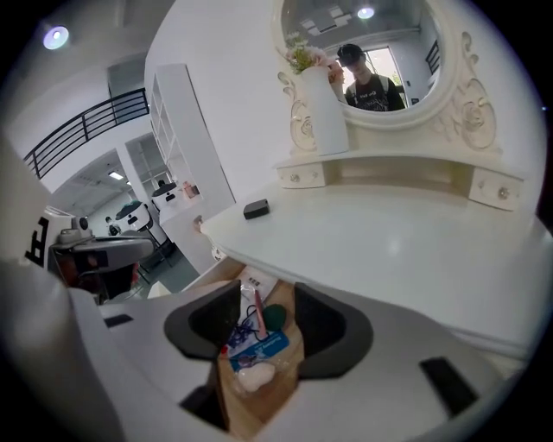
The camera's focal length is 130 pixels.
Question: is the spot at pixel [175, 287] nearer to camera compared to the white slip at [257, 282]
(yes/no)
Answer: No

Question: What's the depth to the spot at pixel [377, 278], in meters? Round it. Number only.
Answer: 0.11

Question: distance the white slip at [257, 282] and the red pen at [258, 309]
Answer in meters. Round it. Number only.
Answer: 0.07

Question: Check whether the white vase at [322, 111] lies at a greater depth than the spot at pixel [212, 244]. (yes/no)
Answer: No

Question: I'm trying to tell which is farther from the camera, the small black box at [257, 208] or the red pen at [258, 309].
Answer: small black box

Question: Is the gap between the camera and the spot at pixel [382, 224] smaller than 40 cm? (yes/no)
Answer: Yes

